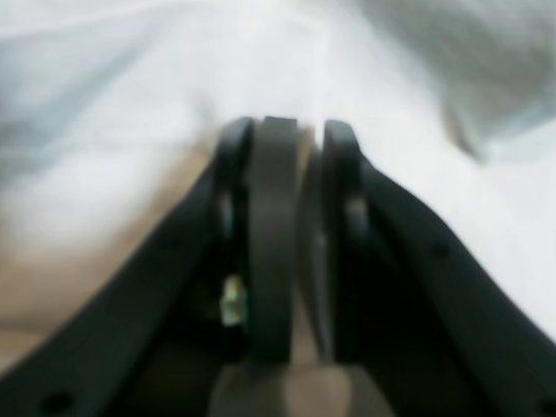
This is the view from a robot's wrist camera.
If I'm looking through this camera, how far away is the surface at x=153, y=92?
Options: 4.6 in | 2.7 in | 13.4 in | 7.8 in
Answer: 4.6 in
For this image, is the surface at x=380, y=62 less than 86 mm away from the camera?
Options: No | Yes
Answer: No
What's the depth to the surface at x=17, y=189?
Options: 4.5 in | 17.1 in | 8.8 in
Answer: 4.5 in
